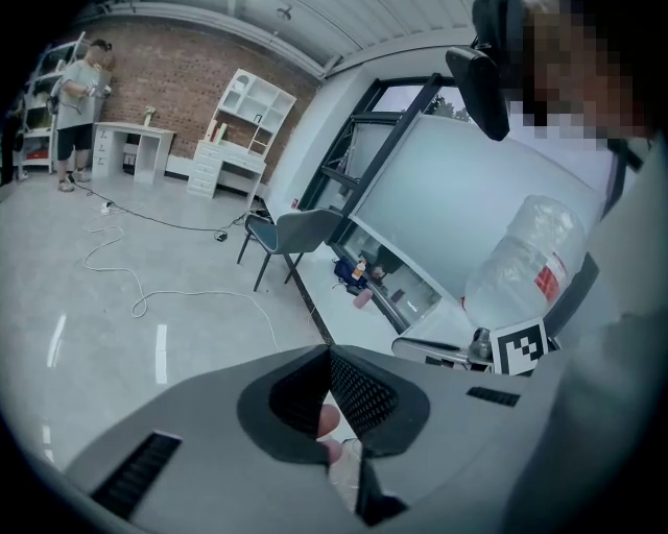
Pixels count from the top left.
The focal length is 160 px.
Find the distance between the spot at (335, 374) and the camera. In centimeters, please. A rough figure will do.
9 cm.
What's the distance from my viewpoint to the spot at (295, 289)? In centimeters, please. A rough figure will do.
147 cm.
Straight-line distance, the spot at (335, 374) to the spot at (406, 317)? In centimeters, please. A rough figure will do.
129 cm.
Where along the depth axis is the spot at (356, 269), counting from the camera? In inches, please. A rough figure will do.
50 in.
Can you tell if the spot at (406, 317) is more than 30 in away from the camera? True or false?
True.
